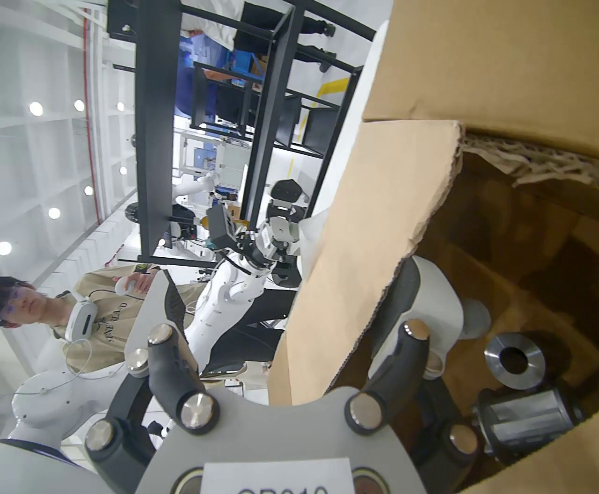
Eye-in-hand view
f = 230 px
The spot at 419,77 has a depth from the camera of 4.5 inches.
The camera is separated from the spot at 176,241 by 60.7 inches.
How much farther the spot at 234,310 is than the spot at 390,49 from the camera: 15.1 inches.
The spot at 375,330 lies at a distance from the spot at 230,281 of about 16.2 inches.
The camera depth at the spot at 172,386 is 2.5 inches.
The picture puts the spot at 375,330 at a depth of 3.8 inches.
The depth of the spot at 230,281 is 18.6 inches.
